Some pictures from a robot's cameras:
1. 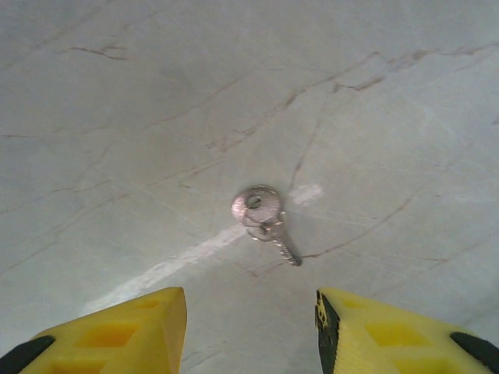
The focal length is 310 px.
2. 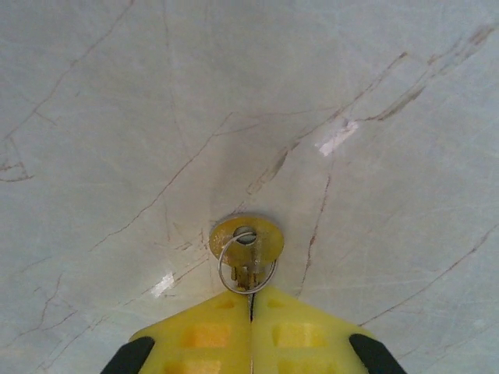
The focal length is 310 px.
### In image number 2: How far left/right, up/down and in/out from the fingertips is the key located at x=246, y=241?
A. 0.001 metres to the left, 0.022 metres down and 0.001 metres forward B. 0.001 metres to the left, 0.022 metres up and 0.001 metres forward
B

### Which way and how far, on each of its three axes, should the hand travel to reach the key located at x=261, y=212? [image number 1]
0.005 metres to the right, 0.008 metres up and 0.041 metres forward

